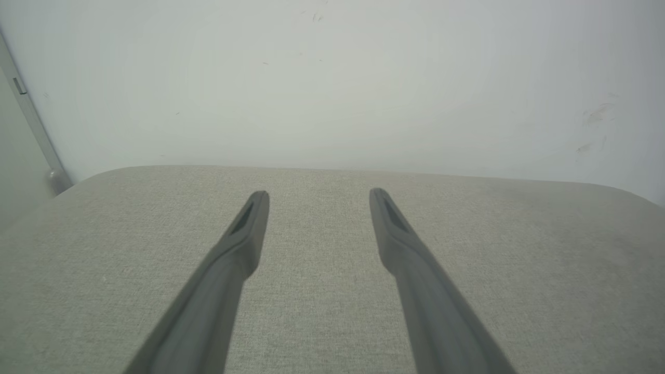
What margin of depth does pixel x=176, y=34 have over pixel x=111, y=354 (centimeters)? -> 33.7 cm.
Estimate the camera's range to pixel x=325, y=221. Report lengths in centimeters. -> 33.2 cm.
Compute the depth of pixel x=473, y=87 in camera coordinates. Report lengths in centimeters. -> 59.3 cm.
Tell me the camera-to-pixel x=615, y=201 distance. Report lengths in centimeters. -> 44.9 cm.
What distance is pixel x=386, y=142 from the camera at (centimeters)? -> 65.1 cm.
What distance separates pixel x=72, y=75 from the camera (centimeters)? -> 55.0 cm.
